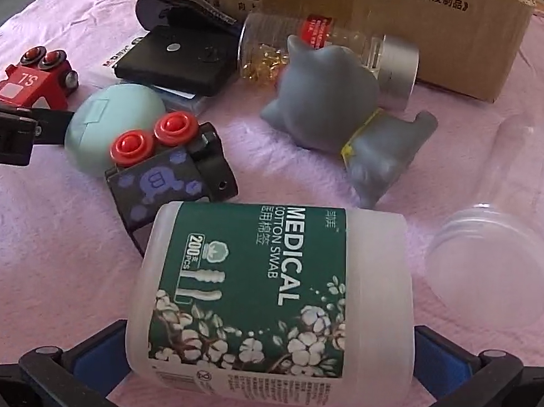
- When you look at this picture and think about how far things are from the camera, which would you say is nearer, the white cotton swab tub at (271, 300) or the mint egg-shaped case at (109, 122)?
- The white cotton swab tub is the nearer one.
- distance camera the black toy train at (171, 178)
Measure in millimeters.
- Maybe 156 millimeters.
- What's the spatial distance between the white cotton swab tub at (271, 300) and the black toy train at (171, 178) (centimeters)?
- Best guess: 6.9 centimeters.
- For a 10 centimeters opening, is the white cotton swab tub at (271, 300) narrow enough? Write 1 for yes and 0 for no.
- 1
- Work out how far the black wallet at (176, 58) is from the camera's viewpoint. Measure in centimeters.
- The black wallet at (176, 58) sits about 21.5 centimeters away.
